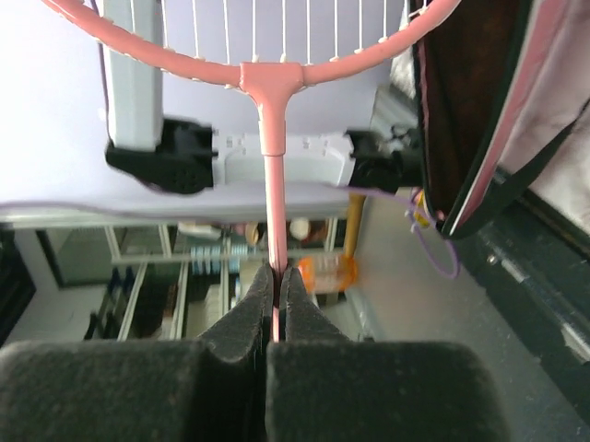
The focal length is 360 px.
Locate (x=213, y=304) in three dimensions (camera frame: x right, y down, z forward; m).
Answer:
(-0.583, 0.565, 2.510)

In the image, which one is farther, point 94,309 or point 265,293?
point 94,309

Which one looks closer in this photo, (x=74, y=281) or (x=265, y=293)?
(x=265, y=293)

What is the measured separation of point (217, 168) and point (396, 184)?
258 mm

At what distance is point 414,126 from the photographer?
2.068 feet

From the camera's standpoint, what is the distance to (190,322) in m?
2.413

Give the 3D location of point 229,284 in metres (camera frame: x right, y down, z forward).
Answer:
(-0.495, 0.450, 2.622)

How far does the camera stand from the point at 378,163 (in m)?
0.508

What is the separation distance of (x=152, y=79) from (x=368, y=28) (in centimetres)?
49.4

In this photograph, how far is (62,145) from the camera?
2.335 feet

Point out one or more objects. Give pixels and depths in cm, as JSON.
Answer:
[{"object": "pink racket", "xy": [271, 166], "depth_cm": 12.8}]

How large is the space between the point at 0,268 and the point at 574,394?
3.185m

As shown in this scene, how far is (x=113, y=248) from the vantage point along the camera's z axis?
2579 mm

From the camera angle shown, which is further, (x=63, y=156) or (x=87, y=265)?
(x=87, y=265)

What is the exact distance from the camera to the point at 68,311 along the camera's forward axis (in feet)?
8.518

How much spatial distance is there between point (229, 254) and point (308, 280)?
6.127 feet

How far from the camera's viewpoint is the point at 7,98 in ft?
2.139

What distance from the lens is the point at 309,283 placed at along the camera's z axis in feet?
3.047
